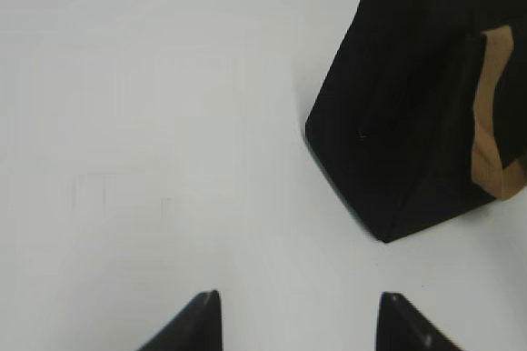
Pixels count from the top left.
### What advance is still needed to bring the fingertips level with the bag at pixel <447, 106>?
0.189 m

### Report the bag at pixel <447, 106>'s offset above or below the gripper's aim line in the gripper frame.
Up 0.032 m

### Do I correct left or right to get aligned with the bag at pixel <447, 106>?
Right

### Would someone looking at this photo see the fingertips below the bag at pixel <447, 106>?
Yes

